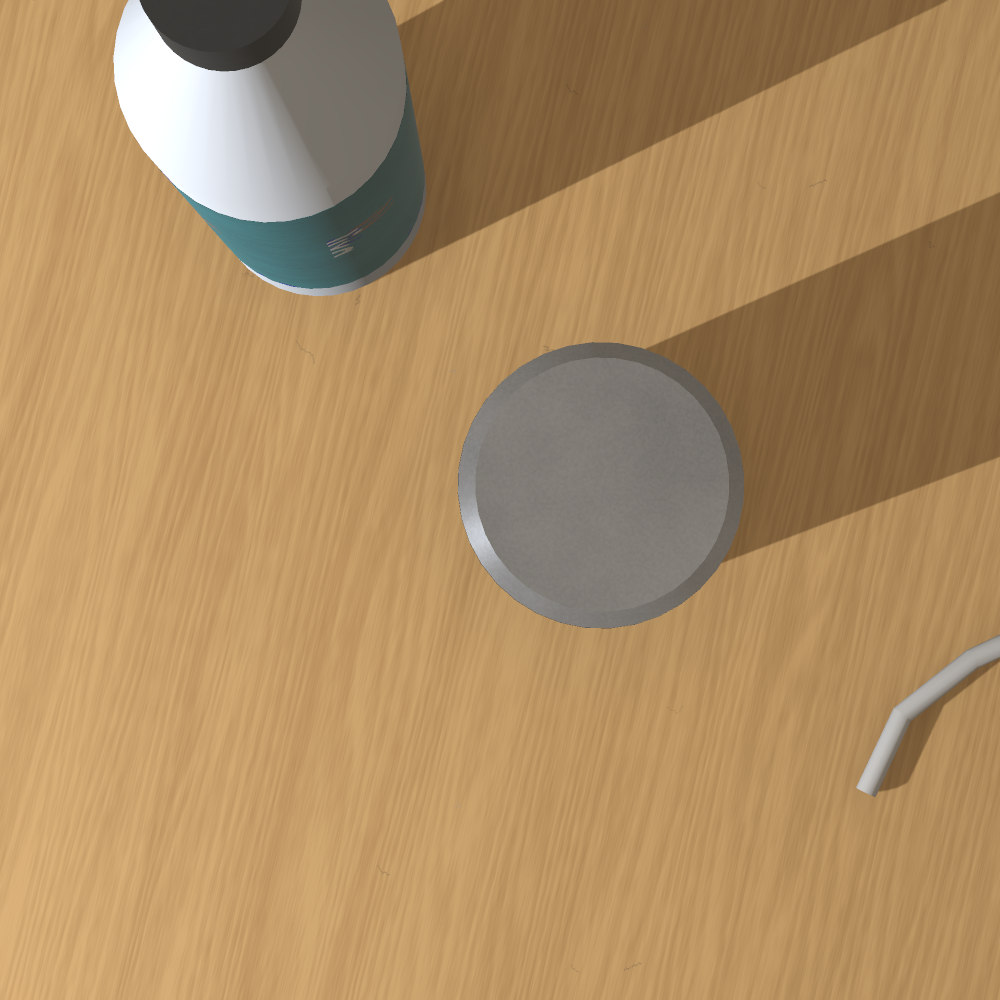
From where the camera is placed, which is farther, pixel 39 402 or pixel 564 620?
pixel 39 402

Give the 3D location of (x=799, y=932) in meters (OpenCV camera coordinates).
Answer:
(0.089, 0.128, 0.510)

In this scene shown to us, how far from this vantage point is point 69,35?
51.7 centimetres

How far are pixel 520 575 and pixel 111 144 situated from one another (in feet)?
0.70

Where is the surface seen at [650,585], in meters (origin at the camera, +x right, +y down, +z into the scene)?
(0.034, 0.019, 0.391)

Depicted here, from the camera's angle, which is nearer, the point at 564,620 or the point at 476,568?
the point at 564,620

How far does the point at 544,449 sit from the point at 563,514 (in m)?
0.01

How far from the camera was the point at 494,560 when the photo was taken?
392 millimetres

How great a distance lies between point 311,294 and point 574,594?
16.4 centimetres

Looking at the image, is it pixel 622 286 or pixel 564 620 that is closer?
pixel 564 620

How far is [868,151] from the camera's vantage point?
517 mm

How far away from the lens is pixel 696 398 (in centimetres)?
39.2

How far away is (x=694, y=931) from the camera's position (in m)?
0.51

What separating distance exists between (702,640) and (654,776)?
0.04 metres

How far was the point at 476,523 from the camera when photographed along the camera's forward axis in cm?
39.2

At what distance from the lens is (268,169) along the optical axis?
1.210 feet

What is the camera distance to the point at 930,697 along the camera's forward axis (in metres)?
0.51

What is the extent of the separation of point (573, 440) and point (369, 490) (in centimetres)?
13.4

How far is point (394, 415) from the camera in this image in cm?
51.4

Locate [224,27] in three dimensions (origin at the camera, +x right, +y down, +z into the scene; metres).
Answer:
(-0.052, -0.088, 0.321)

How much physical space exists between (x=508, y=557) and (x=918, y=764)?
0.604 feet
